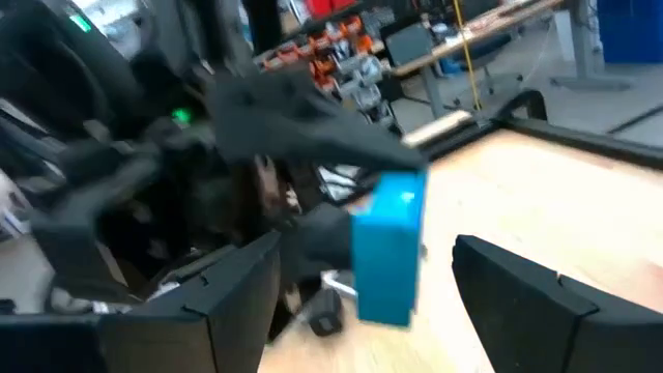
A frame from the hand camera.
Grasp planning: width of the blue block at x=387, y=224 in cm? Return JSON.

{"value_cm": 1.8}

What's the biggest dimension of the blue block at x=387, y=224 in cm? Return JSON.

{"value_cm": 4.8}

